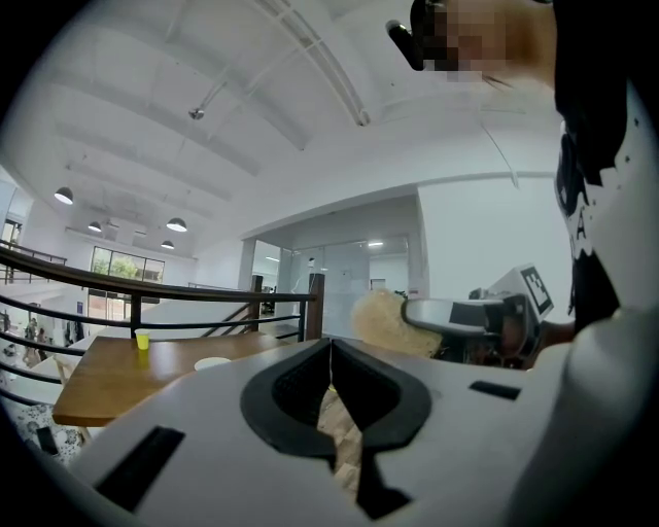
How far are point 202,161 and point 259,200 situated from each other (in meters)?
1.79

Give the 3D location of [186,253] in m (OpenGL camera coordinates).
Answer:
(-5.383, 0.350, -4.704)

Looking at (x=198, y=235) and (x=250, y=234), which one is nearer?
(x=250, y=234)

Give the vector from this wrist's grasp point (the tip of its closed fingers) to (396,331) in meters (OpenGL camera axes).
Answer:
(0.057, -0.013, -0.024)

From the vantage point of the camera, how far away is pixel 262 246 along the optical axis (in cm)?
428.8

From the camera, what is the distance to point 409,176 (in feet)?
4.72

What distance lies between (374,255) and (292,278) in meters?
2.50

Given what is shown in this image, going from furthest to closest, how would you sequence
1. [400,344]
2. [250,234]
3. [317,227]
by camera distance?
[317,227] > [250,234] > [400,344]

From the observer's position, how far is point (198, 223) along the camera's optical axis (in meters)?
4.50

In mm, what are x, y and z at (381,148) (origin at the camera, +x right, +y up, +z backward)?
(678, 1464, -1669)

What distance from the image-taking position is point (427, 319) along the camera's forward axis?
0.12 m

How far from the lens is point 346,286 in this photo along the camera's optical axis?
12.446 ft

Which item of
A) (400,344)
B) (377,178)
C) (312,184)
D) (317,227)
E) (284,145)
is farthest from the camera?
(317,227)

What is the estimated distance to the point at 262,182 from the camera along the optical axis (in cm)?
305.8

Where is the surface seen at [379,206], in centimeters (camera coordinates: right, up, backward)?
(112.2, 124.9, -322.2)

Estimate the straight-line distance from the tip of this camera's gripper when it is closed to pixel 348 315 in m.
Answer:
3.76

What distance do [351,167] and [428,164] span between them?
0.96 meters

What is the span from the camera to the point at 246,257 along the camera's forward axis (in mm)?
3602

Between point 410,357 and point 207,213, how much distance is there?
19.922ft

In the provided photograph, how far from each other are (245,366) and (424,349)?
15.3 centimetres

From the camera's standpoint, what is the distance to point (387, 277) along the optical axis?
340.5 centimetres

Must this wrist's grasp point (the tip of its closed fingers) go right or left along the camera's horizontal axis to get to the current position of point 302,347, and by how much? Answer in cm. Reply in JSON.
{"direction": "left", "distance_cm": 2.5}

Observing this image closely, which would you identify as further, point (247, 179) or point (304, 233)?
point (304, 233)

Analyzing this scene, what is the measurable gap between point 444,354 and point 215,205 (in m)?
5.70

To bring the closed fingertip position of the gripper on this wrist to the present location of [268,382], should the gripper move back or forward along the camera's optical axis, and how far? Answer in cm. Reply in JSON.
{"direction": "back", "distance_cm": 5.7}

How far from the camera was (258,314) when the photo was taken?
2634 mm

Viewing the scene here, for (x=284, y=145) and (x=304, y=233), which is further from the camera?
(x=304, y=233)
